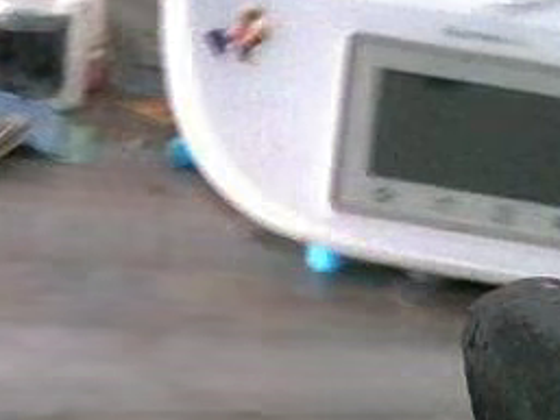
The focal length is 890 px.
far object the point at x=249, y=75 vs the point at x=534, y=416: the point at x=249, y=75
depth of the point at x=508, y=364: 0.095 m
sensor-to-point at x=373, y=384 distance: 0.310 m
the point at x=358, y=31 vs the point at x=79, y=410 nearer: the point at x=79, y=410
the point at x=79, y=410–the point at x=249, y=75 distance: 0.181 m
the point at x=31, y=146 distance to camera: 0.460 m
